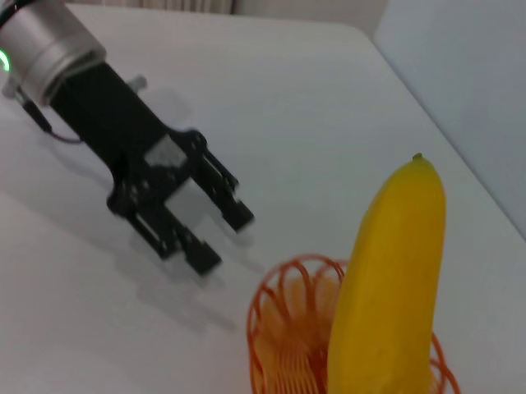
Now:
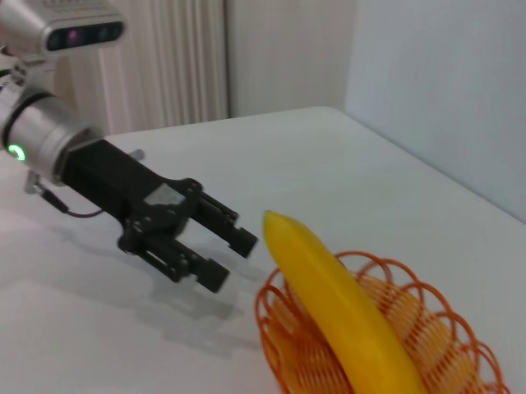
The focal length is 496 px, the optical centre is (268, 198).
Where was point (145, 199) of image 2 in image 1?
[145, 156]
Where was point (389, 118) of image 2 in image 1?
[420, 70]
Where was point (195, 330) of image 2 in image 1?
[172, 295]
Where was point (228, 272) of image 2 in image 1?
[219, 259]
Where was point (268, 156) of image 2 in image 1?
[281, 82]
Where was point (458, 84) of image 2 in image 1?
[511, 66]
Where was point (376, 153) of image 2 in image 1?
[395, 109]
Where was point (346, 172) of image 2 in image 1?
[360, 126]
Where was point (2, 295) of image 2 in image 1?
out of view
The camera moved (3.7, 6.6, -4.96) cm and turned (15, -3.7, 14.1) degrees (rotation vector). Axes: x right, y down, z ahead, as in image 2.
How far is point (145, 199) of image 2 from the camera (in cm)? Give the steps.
Same point in image 1: (145, 156)
Lens distortion: small
Without the rotation = (145, 156) rotated by (-15, 3.7, -14.1) degrees = (186, 313)
Parallax in y = 313 - 199 = 114 px
Pixels from centre = 313 - 198 = 115 px
Depth = (focal length * move down - pixels from centre * move ahead) / parallax = (496 * 6.6 - 115 * (-4.96)) / 114 = (3273.6 - (-570.4)) / 114 = 3844 / 114 = 33.7 cm
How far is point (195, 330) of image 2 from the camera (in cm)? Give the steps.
Same point in image 1: (172, 295)
Lens distortion: small
Without the rotation = (172, 295) rotated by (-15, 3.7, -14.1) degrees = (243, 457)
Parallax in y = 457 - 330 = 127 px
Pixels from centre = 457 - 198 = 259 px
Depth = (focal length * move down - pixels from centre * move ahead) / parallax = (496 * 6.6 - 259 * (-4.96)) / 127 = (3273.6 - (-1284.64)) / 127 = 4558.24 / 127 = 35.9 cm
